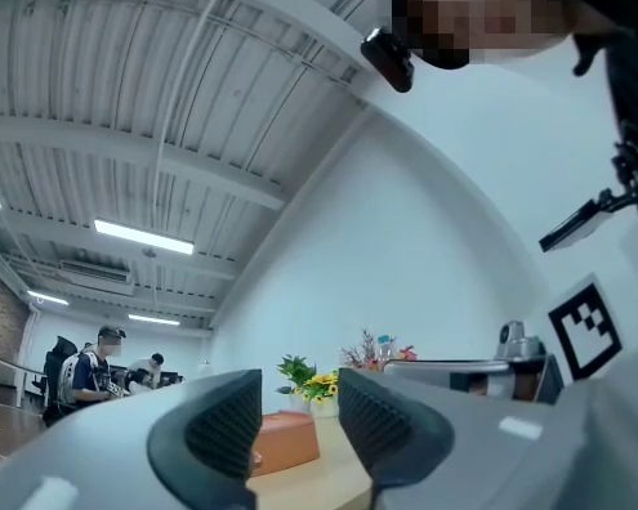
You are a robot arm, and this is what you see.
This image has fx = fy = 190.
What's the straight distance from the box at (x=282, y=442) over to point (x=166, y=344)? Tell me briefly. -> The distance is about 537 cm.
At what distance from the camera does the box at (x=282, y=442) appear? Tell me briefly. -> About 23 cm.
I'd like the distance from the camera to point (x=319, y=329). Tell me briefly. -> I'd say 147 cm.
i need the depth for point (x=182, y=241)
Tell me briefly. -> Looks like 190 cm.
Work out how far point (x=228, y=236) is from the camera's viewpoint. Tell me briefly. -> It's roughly 282 cm from the lens.
